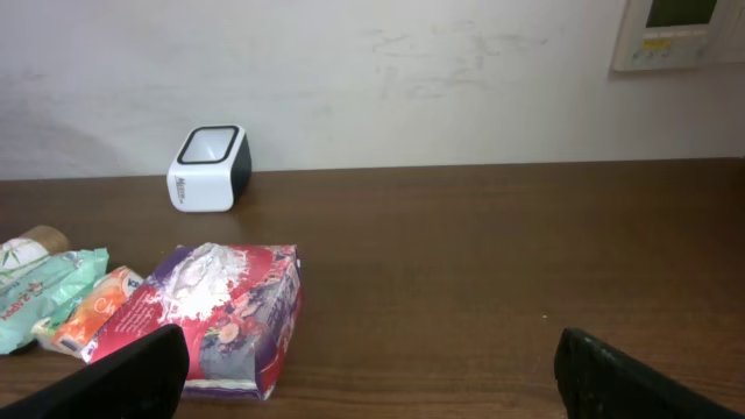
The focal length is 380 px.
<question>From fingertips to the teal pack at 55,284, what's the distance? No need to be exact. Tell me briefly.</question>
<answer>I estimate 38 centimetres.</answer>
<question>The gripper tips — how far from the orange pack at 120,283? No need to be exact. Tell me briefly.</question>
<answer>Close to 30 centimetres.</answer>
